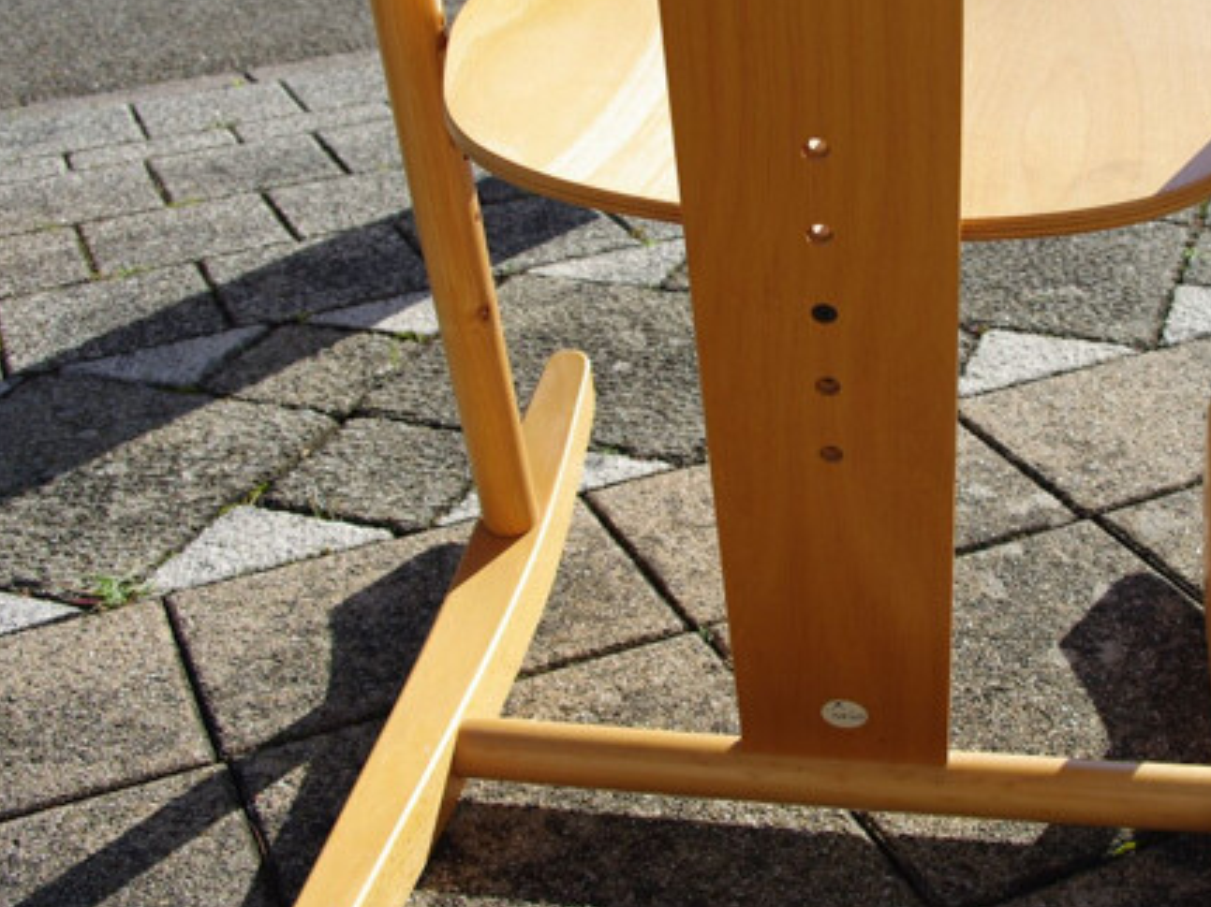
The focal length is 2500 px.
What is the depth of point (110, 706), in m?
1.275
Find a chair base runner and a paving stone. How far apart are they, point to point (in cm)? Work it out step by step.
Chair base runner: at (411, 768), depth ≈ 114.2 cm
Paving stone: at (583, 894), depth ≈ 113.9 cm
Gap across the image ≈ 9.7 cm
Depth gap = 114.2 − 113.9 = 0.3 cm
Distance = √(gap across the image² + depth gap²) = √(9.7² + 0.3²) = 9.7 cm
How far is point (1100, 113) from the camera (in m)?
1.072
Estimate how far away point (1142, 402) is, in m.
1.539
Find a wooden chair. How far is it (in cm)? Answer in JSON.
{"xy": [833, 130], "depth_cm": 91.3}
